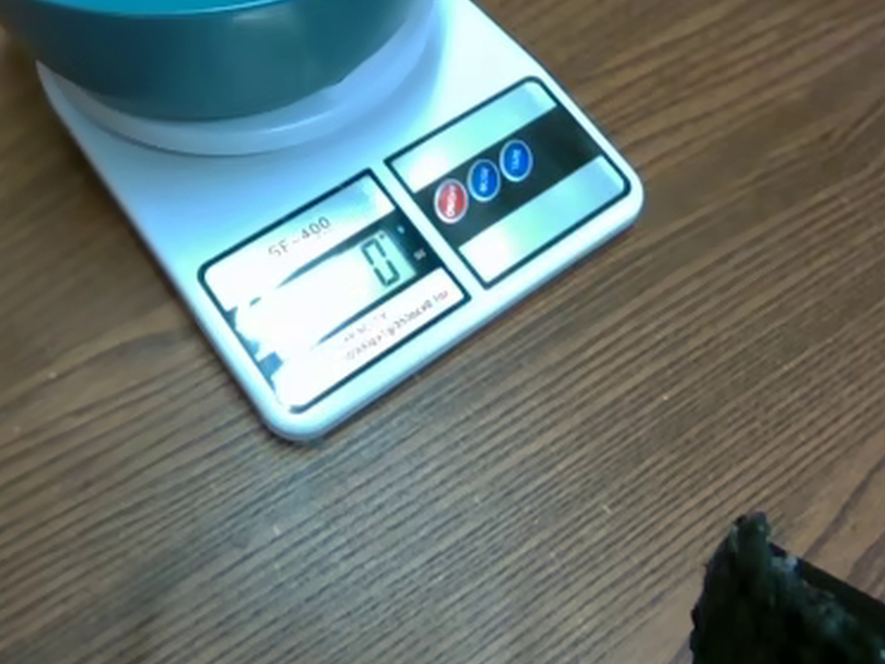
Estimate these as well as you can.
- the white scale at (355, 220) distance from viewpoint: 0.249 m
